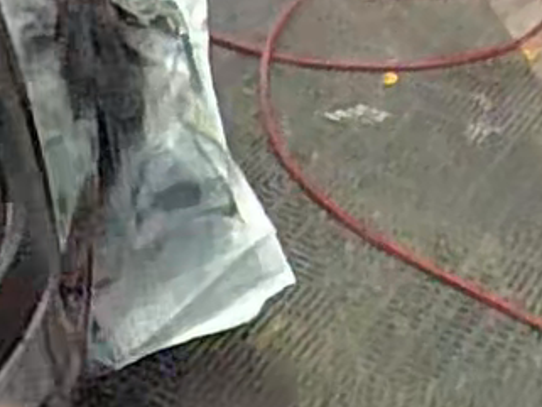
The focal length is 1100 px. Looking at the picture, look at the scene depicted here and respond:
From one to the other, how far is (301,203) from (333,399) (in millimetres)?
328

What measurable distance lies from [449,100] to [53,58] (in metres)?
0.879

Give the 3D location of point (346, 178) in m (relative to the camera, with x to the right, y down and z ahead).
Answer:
(0.106, -0.035, 1.530)

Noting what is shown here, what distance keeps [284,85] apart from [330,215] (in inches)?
12.48

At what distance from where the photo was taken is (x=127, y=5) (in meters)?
0.926

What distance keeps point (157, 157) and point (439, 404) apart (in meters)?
0.453

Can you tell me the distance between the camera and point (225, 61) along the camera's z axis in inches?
68.85

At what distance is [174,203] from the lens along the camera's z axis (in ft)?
3.298

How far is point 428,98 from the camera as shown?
161.9 centimetres

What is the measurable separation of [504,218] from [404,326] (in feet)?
0.757

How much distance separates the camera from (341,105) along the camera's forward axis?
5.459 ft

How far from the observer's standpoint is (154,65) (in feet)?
3.158

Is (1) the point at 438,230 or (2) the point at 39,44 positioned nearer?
(2) the point at 39,44

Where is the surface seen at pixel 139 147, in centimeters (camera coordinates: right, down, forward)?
(-11.5, -4.9, 97.5)

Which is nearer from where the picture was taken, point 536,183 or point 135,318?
point 135,318

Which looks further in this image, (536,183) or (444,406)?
(536,183)

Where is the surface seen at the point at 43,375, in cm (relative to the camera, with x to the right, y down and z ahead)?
(-12.3, 9.3, 60.7)

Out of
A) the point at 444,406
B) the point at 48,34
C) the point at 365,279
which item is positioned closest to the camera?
the point at 48,34

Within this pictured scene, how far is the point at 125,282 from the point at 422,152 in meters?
0.645

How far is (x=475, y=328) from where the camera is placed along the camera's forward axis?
129.8cm

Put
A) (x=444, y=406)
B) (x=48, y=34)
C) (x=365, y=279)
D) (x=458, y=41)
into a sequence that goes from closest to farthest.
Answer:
(x=48, y=34)
(x=444, y=406)
(x=365, y=279)
(x=458, y=41)

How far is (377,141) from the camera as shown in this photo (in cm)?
158.2

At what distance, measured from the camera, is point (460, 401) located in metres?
1.223
